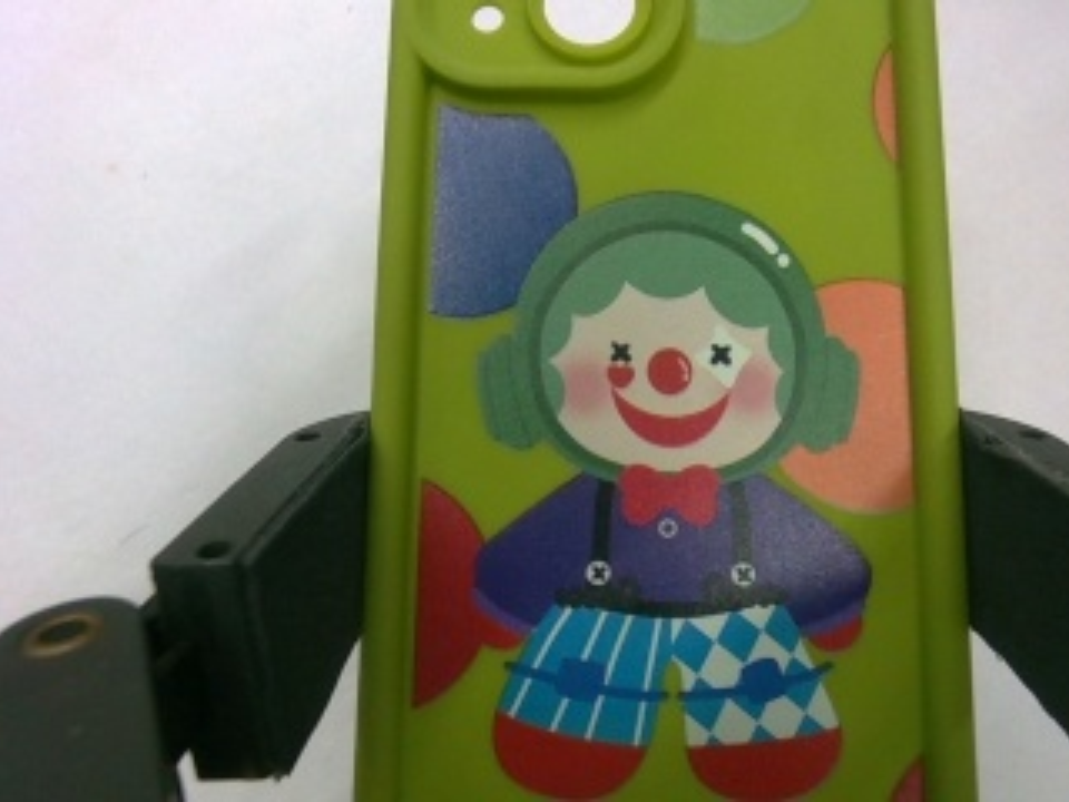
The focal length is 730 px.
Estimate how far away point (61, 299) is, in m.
0.180
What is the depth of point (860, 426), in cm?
8.5
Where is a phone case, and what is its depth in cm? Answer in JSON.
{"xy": [669, 586], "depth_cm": 8.3}
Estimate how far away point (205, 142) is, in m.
0.207
